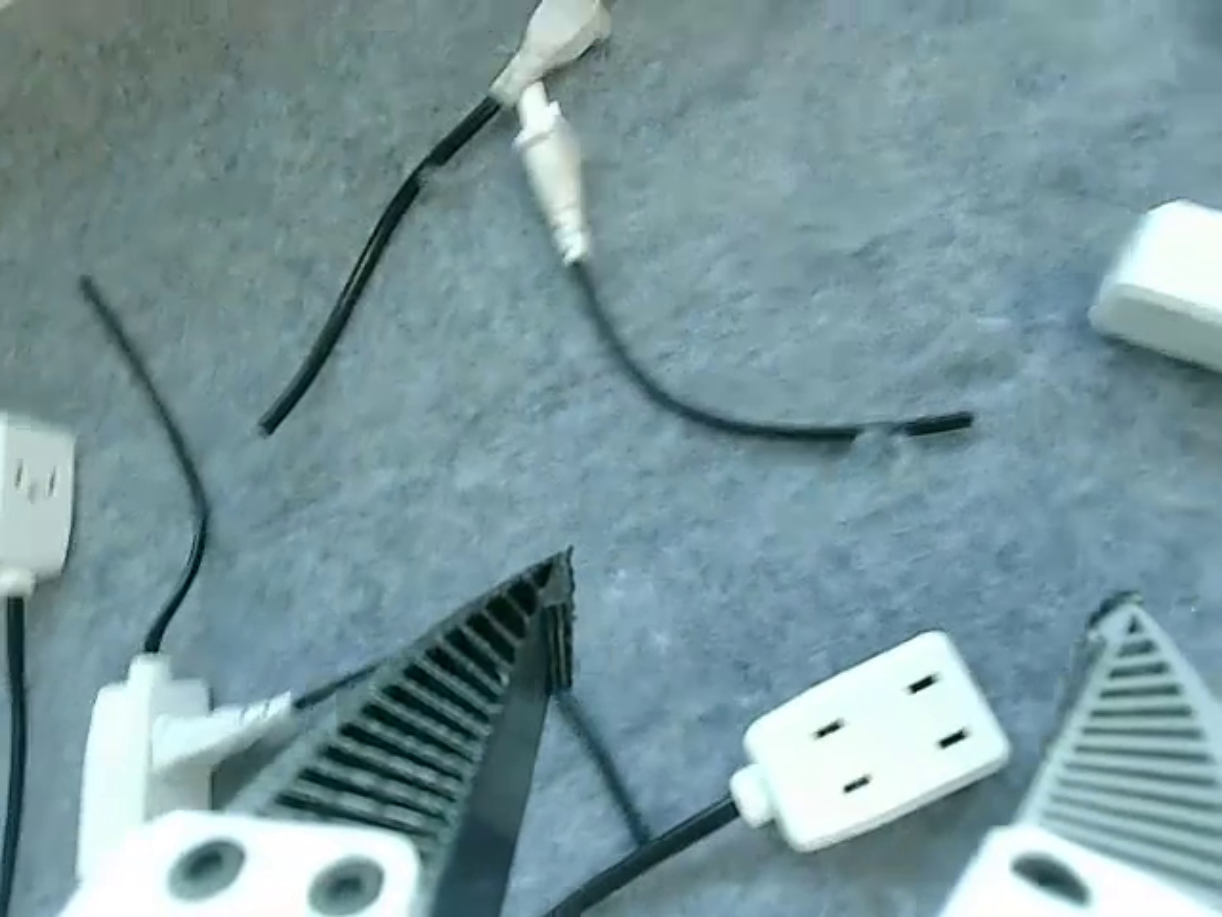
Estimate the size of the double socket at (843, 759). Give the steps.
Physical size: about 5.9 cm
Edge pixels: (741, 810), (981, 691)
Size in pixels = sqrt((981 - 741)^2 + (810 - 691)^2) = 268 px
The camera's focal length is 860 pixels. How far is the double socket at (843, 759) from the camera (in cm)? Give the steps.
Distance = focal length * physical size / size in pixels = 860 * 5.9 / 268 = 18.9 cm
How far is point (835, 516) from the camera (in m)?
0.229
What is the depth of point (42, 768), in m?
0.299
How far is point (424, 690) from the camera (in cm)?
10.1
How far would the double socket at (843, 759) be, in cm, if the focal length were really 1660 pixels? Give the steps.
Distance = focal length * physical size / size in pixels = 1660 * 5.9 / 268 = 36.5 cm
